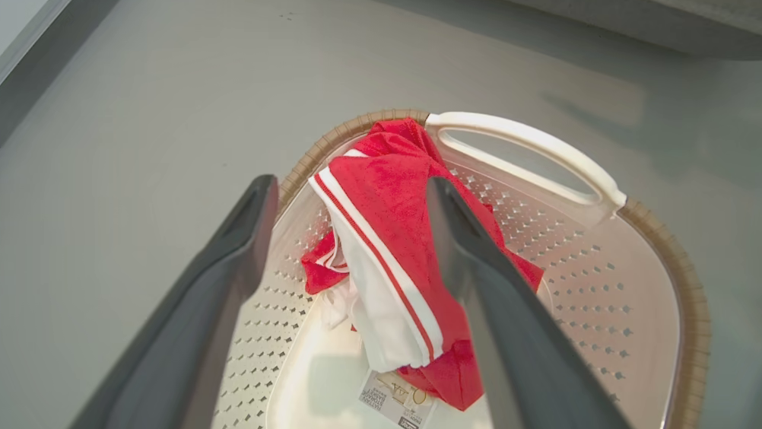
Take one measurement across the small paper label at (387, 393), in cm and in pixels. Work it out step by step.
Real size ≈ 5.7 cm
Endpoints: (365, 380), (426, 418)
Size in the image = √((426 - 365)² + (418 - 380)²) = 72 px
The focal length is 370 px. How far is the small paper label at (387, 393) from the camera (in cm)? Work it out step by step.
Distance from the camera = focal length · real size / size in the image = 370 · 5.7 / 72 = 29.3 cm
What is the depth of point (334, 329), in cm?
32.8
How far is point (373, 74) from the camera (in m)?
0.420
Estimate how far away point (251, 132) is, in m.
0.418
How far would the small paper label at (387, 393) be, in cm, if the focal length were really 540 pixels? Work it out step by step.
Distance from the camera = focal length · real size / size in the image = 540 · 5.7 / 72 = 42.8 cm
